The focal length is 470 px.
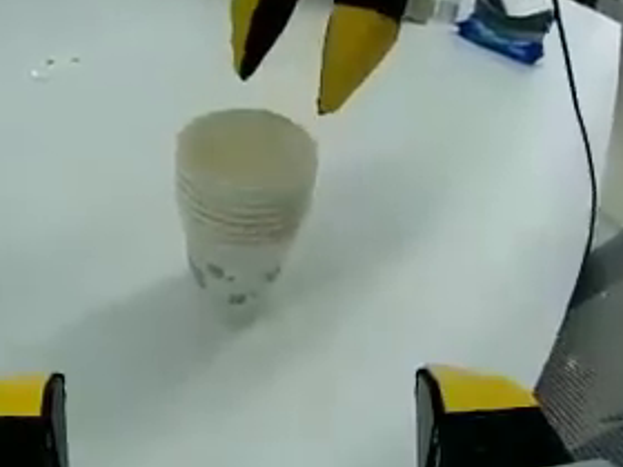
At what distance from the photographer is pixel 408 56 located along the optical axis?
680 millimetres

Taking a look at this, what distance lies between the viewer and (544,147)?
1.804ft

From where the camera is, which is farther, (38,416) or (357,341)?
(357,341)

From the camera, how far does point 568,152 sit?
1.818ft

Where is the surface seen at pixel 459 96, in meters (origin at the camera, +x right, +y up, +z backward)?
(0.208, 0.180, -0.605)

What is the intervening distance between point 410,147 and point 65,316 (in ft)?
1.215

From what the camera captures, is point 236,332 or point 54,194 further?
point 54,194

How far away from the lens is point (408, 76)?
623 millimetres

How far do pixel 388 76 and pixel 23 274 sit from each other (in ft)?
1.668

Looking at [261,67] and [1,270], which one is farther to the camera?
[261,67]

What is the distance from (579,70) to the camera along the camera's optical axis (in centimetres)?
83.2

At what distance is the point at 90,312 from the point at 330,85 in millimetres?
208

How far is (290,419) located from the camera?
0.855 ft

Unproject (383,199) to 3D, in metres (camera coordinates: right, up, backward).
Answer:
(0.065, 0.030, -0.419)

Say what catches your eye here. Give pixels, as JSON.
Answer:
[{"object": "black cable", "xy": [568, 70]}]

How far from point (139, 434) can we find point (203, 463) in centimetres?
3.9

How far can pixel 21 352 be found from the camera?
24.5 cm

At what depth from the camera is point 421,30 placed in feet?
2.585
